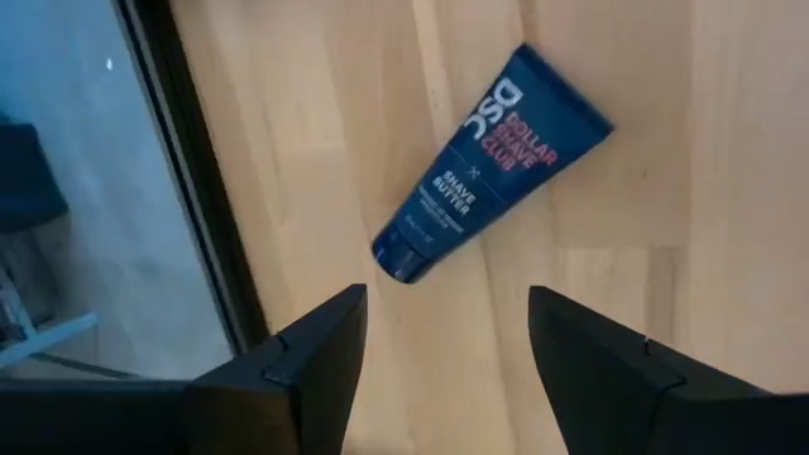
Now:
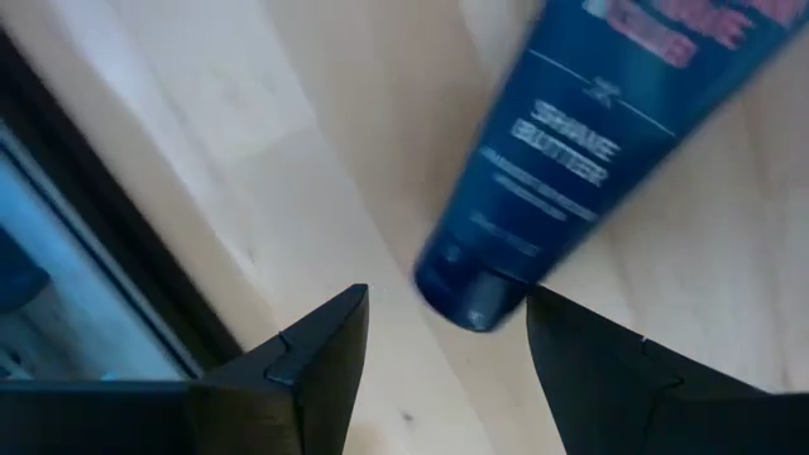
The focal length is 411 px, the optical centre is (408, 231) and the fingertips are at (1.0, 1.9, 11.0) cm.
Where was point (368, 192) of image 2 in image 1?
[361, 192]
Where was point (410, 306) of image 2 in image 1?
[367, 262]
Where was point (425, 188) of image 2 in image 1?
[392, 197]
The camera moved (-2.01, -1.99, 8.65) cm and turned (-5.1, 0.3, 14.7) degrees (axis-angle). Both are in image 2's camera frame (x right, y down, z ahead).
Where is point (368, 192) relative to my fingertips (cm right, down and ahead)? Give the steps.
Match in image 1: (361, 192)
Lens distortion: small
With the camera's turn undone = (361, 192) rotated by (5.1, -0.3, -14.7) degrees = (345, 169)
Disparity in x = 345 - 368 = -23 px
Pixels from centre = 345 - 408 = -63 px
Depth = (focal length · move right - pixels from centre · move ahead) / disparity = (411 · (-2.01) - (-63) · 8.65) / (-23) = (-826.11 - (-544.95)) / (-23) = -281.16 / (-23) = 12.2 cm
Right of the camera = (x - centre x) · depth / focal length = (368 - 408) · 12.2 / 411 = -1.2 cm
Down from the camera = (y - centre y) · depth / focal length = (192 - 231) · 12.2 / 411 = -1.2 cm
Offset = (right, down, depth) - fingertips = (-1.2, -1.2, 12.2) - (1.0, 1.9, 11.0) = (-2.2, -3.1, 1.2) cm
Between the fingers? no
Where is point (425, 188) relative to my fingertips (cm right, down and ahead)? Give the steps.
Match in image 1: (392, 197)
Lens distortion: small
With the camera's turn undone = (392, 197) rotated by (5.1, -0.3, -14.7) degrees = (377, 166)
Disparity in x = 377 - 425 = -48 px
Pixels from centre = 377 - 408 = -31 px
Depth = (focal length · move right - pixels from centre · move ahead) / disparity = (411 · (-2.01) - (-31) · 8.65) / (-48) = (-826.11 - (-268.15)) / (-48) = -557.96 / (-48) = 11.6 cm
Right of the camera = (x - centre x) · depth / focal length = (425 - 408) · 11.6 / 411 = 0.5 cm
Down from the camera = (y - centre y) · depth / focal length = (188 - 231) · 11.6 / 411 = -1.2 cm
Offset = (right, down, depth) - fingertips = (0.5, -1.2, 11.6) - (1.0, 1.9, 11.0) = (-0.5, -3.1, 0.6) cm
Between the fingers? no
